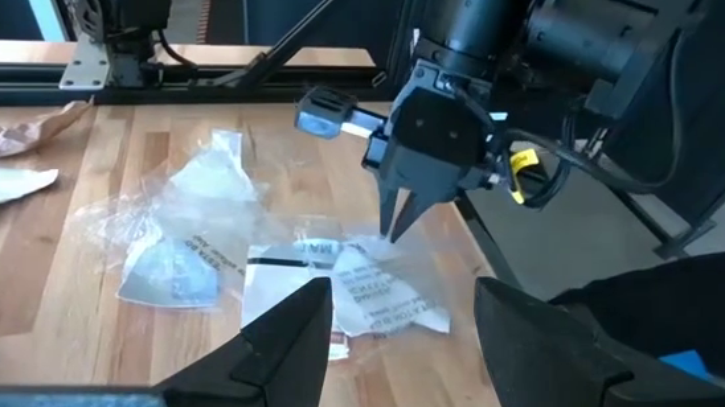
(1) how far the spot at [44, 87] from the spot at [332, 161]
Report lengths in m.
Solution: Looks like 0.363 m.
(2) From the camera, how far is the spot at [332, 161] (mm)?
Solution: It's about 527 mm away.
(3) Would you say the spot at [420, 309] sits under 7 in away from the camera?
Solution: no
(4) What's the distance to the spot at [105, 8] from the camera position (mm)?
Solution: Depth: 470 mm.
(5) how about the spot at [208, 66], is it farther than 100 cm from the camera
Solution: no
